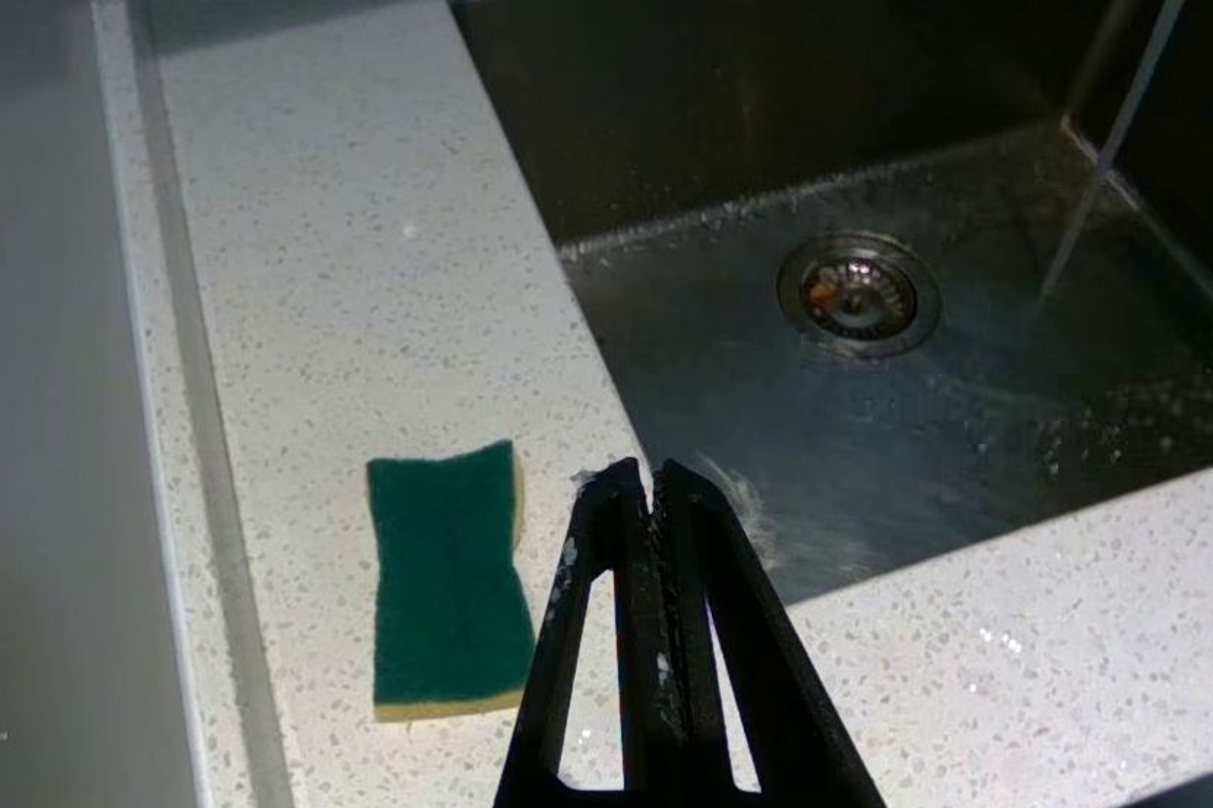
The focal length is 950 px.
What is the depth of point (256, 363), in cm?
39.4
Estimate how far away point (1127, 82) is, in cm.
71.7
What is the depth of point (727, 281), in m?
0.71
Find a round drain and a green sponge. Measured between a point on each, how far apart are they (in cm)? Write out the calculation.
Round drain: at (855, 290), depth ~ 70.6 cm
Green sponge: at (453, 630), depth ~ 32.8 cm
Difference in the image plane ~ 33.4 cm
Depth difference = 70.6 - 32.8 = 37.8 cm
Total distance = sqrt(difference in the image plane**2 + depth difference**2) = sqrt(33.4**2 + 37.8**2) = 50.4 cm
